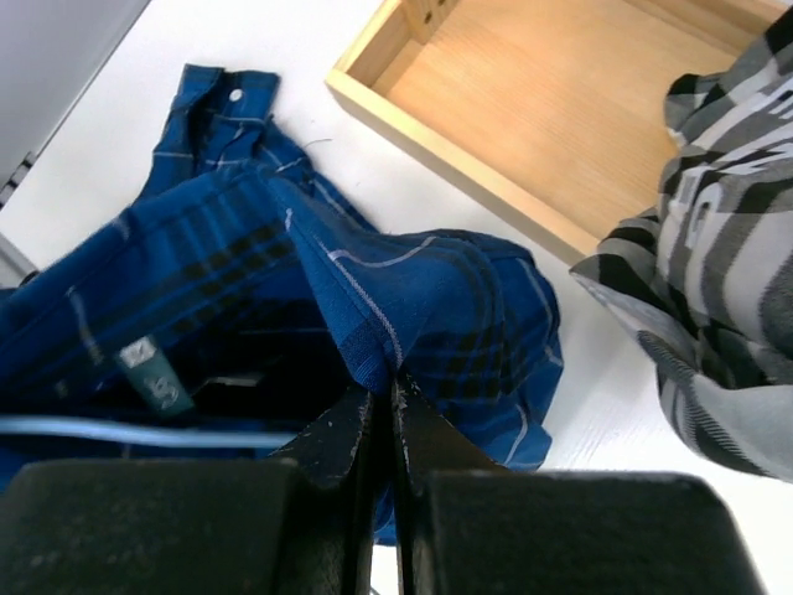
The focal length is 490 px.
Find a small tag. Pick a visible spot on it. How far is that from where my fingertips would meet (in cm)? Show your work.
Where the fingertips would meet: at (384, 367), depth ≈ 14.9 cm
Small tag: at (146, 368), depth ≈ 16.3 cm
Ahead = object depth − fingertip depth = 16.3 − 14.9 = 1.4 cm
Right of the fingertips ≈ -8.1 cm
Down from the fingertips ≈ 0.2 cm
Distance = √(ahead² + right² + down²) = √(1.4² + (-8.1)² + 0.2²) = 8.2 cm
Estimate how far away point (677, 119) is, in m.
0.392
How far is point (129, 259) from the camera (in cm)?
17.5
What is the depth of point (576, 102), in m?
0.427
